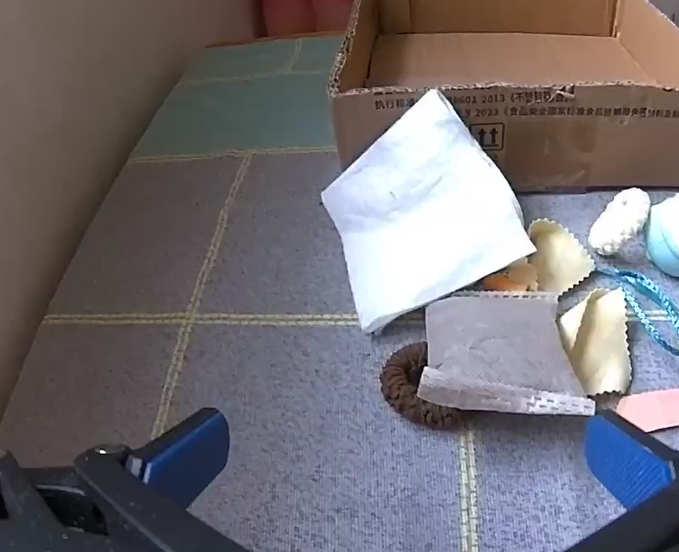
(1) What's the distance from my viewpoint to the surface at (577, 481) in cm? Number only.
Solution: 20.9
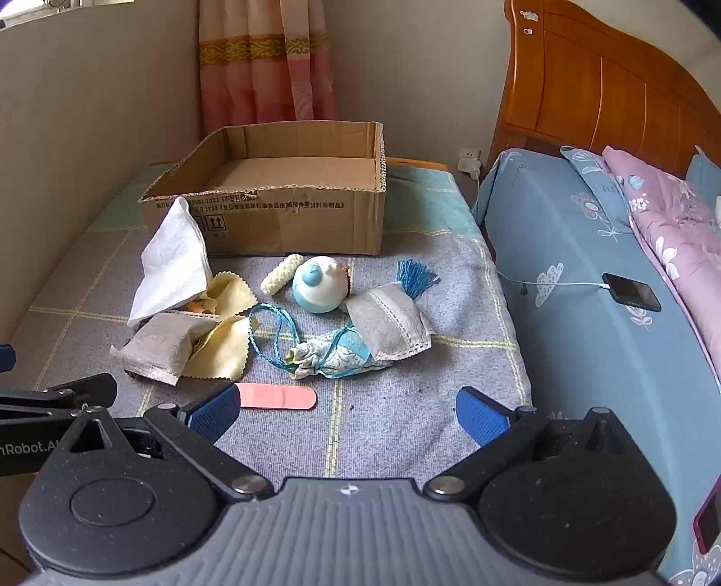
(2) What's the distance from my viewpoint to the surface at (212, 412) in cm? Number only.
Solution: 10.2
